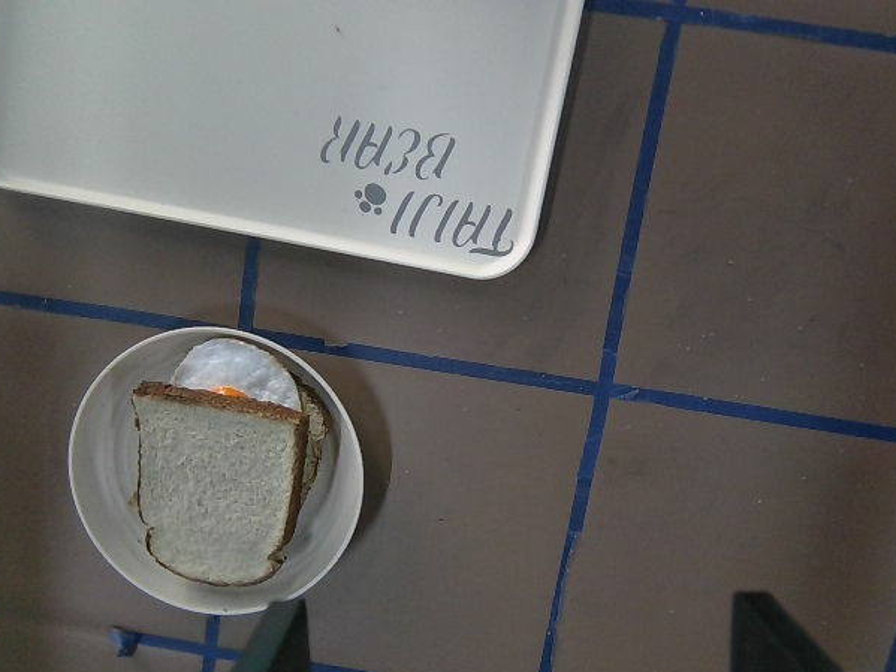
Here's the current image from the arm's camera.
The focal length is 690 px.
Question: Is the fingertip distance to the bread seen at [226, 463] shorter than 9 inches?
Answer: No.

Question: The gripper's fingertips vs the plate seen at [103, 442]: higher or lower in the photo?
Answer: Lower.

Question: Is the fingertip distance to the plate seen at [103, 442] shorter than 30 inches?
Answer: Yes.

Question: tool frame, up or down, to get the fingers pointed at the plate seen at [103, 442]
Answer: Down.

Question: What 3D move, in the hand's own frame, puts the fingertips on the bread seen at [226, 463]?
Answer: Left by 6.4 inches, down by 1.3 inches, forward by 11.0 inches.

